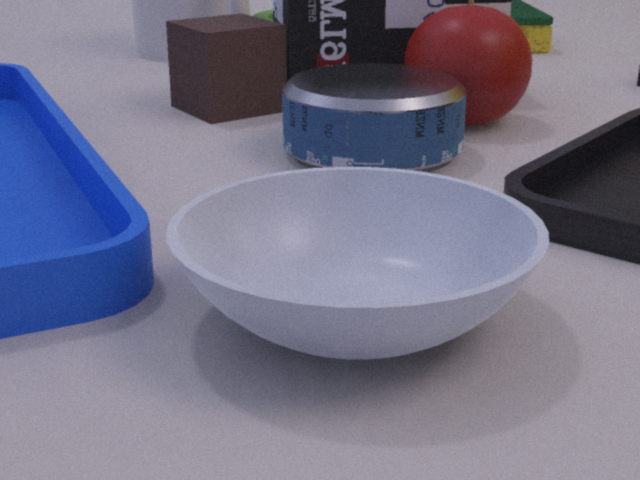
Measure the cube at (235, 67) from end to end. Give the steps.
Real size ≈ 6.7 cm
Edge pixels: (169, 72), (286, 64)
Apparent size = sqrt((286 - 169)^2 + (72 - 64)^2) = 117 px
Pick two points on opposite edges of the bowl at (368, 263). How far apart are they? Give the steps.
Real size ≈ 9.6 cm
Edge pixels: (178, 263), (539, 263)
Apparent size = 539 - 178 = 361 px
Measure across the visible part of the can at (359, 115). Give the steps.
Real size ≈ 8.2 cm
Edge pixels: (283, 113), (464, 120)
Apparent size = sqrt((464 - 283)^2 + (120 - 113)^2) = 181 px
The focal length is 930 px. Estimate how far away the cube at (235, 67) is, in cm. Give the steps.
Distance = focal length * real size / apparent size = 930 * 6.7 / 117 = 53.3 cm
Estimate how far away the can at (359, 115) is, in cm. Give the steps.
Distance = focal length * real size / apparent size = 930 * 8.2 / 181 = 42.1 cm
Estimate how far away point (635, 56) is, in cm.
66.0
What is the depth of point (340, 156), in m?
0.404
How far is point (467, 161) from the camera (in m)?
0.431
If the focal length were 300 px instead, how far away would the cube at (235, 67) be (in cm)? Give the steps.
Distance = focal length * real size / apparent size = 300 * 6.7 / 117 = 17.2 cm
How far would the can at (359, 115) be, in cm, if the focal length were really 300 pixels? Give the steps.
Distance = focal length * real size / apparent size = 300 * 8.2 / 181 = 13.6 cm
